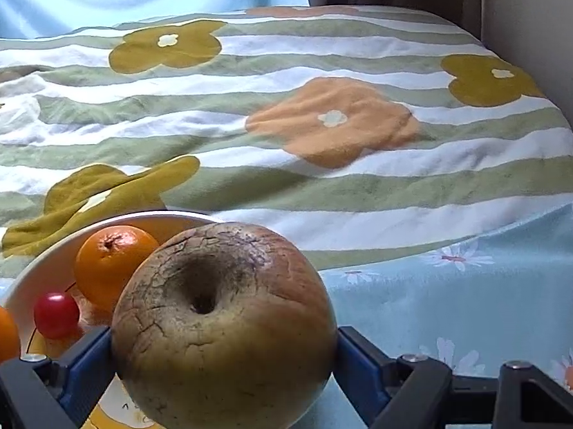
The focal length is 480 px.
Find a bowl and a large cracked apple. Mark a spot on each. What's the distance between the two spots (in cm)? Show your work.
Bowl: pixel (21, 297), depth ≈ 30.5 cm
Large cracked apple: pixel (223, 334), depth ≈ 11.2 cm
Offset in the image plane ≈ 13.8 cm
Depth offset = 30.5 - 11.2 = 19.3 cm
Distance = √(offset in the image plane² + depth offset²) = √(13.8² + 19.3²) = 23.7 cm
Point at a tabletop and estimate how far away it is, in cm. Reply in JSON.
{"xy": [504, 274], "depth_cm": 30.9}
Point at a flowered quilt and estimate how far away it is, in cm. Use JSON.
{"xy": [150, 133], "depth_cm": 81.7}
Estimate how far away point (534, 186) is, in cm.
58.1
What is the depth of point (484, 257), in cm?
33.5
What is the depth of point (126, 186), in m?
0.687
